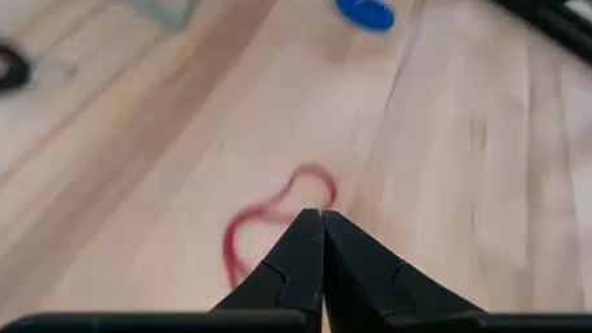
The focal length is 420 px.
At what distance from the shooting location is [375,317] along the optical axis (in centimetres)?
6.1

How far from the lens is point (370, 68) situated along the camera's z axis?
13.58 inches

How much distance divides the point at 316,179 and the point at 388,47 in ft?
0.56

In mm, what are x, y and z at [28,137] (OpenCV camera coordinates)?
(-133, -14, 205)

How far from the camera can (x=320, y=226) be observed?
94 mm

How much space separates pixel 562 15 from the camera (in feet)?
1.70

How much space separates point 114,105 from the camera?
0.23 meters

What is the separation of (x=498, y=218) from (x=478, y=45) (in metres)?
0.21

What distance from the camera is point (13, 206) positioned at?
18.7 cm

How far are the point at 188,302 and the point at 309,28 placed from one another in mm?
236

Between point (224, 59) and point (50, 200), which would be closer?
point (50, 200)

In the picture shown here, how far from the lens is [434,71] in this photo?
381mm

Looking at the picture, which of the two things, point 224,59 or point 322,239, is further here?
point 224,59

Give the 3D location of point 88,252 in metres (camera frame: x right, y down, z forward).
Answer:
(-0.095, 0.039, 0.190)

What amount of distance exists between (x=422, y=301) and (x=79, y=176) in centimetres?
19.1

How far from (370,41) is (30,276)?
0.991 ft

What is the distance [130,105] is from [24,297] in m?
0.11

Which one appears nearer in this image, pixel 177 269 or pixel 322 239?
pixel 322 239

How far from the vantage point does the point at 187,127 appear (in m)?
0.25

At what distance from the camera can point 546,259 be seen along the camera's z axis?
1.015 feet

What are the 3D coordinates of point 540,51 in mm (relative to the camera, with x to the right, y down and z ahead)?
(281, -132, 489)

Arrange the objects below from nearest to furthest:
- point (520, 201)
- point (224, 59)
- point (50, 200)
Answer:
point (50, 200) → point (224, 59) → point (520, 201)

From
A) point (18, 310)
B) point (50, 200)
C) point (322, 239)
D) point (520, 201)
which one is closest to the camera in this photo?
point (322, 239)
